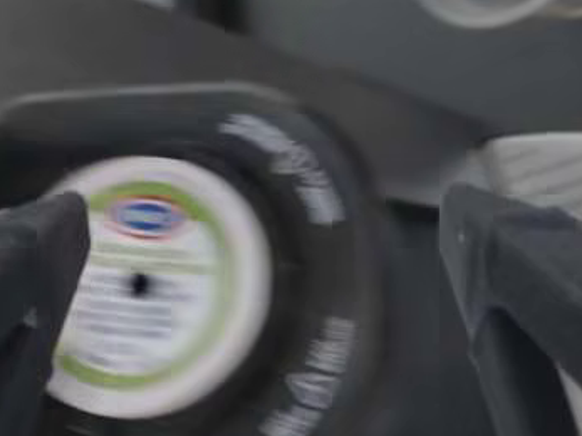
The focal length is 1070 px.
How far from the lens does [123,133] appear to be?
235mm

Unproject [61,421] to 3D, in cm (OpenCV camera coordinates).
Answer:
(-4.8, 4.2, 22.3)

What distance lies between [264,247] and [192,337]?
0.078 feet

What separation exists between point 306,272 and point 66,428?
5.9cm

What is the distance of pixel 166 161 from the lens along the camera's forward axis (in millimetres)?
229

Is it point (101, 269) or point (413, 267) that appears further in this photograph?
point (413, 267)

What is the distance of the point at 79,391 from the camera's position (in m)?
0.223

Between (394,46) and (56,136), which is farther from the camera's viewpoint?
(394,46)

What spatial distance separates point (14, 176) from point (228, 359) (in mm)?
70

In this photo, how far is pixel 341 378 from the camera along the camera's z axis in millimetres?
216

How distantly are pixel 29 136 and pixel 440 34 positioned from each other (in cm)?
31.4

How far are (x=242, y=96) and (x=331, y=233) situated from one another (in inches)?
1.39

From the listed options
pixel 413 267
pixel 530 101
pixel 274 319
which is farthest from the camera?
pixel 530 101

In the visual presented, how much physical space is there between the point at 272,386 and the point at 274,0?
1.402ft

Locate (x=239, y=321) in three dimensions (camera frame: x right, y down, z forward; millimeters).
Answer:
(-11, 21, 219)

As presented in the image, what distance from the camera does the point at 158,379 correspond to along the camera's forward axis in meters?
0.220

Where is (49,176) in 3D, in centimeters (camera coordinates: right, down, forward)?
(-5.5, -0.9, 24.0)

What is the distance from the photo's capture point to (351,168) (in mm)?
219

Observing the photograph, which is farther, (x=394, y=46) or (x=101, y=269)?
(x=394, y=46)

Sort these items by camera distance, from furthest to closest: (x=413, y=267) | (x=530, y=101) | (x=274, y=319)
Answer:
(x=530, y=101) > (x=413, y=267) > (x=274, y=319)

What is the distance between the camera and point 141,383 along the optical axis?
0.221m

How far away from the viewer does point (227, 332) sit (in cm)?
21.9

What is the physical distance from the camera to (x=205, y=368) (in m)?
0.219
